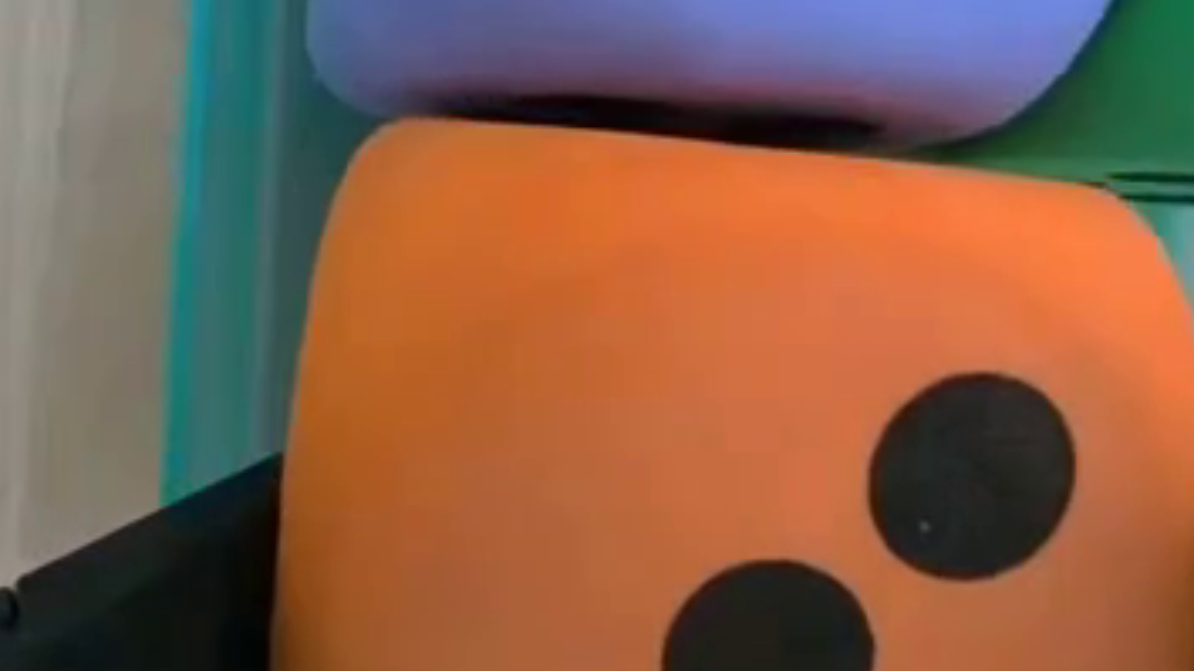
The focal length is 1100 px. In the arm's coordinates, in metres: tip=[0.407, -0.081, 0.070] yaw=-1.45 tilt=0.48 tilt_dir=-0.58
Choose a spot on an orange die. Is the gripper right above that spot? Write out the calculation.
Orange die: at (750, 534)
Going straight down, the gripper lands at: (730, 499)
Offset right in the picture ~ -0.009 m
Offset up in the picture ~ 0.002 m
Picture right, in the arm's axes = (cos(yaw), sin(yaw)) = (cos(-1.45), sin(-1.45)) = (0.121, -0.993)
Picture up, in the arm's axes = (-sin(yaw), cos(yaw)) = (0.993, 0.121)
Move = offset right * picture right + offset up * picture up = -0.009 * (0.121, -0.993) + 0.002 * (0.993, 0.121) = (0.001, 0.009) m
Target = tip + move = (0.407, -0.081) + (0.001, 0.009) = (0.408, -0.072) m
Length of the move = sqrt(0.001**2 + 0.009**2) = 0.009 m
Lined up (within 0.02 m)? 0.009 < 0.02, so yes
